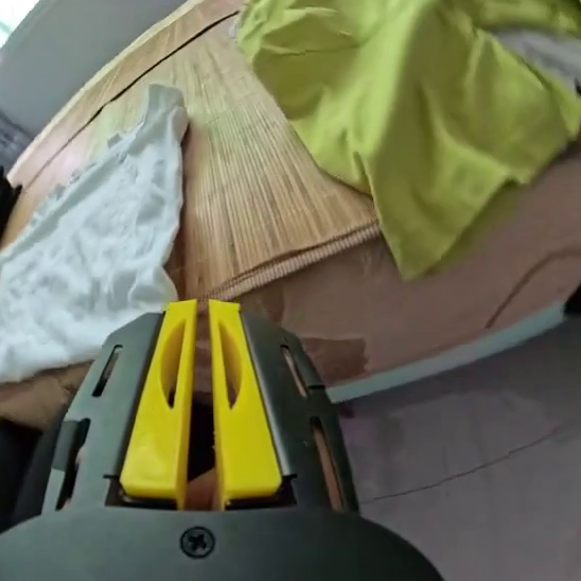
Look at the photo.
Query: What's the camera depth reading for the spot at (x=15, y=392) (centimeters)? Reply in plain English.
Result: Around 36.2 cm.
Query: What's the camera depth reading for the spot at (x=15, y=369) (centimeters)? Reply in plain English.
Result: Around 34.5 cm.
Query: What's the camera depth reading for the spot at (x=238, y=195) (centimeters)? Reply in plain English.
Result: Around 32.3 cm.
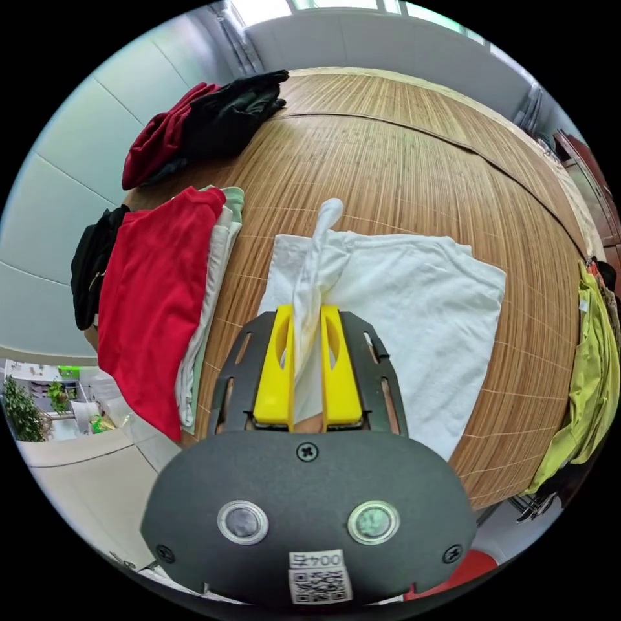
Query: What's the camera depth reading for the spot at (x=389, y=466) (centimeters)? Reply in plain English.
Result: Around 4.0 cm.
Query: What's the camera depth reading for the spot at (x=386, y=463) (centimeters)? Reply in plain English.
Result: Around 4.1 cm.
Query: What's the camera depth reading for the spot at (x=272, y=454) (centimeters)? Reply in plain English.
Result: Around 4.4 cm.
